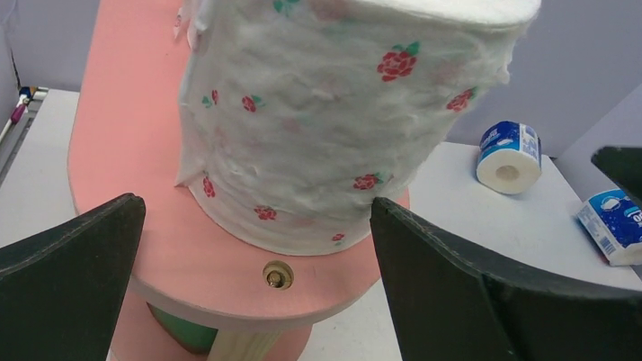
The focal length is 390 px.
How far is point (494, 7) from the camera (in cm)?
9.4
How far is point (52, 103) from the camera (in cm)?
68.1
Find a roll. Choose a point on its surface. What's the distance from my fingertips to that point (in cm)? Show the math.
Where the fingertips would meet: pixel (255, 204), depth ≈ 14.9 cm
Roll: pixel (356, 33), depth ≈ 9.1 cm
Ahead = object depth - fingertip depth = 9.1 - 14.9 = -5.8 cm
Right of the fingertips ≈ 2.6 cm
Down from the fingertips ≈ -4.6 cm
Straight-line distance = √(ahead² + right² + down²) = √((-5.8)² + 2.6² + (-4.6)²) = 7.8 cm
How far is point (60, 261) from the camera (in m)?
0.092
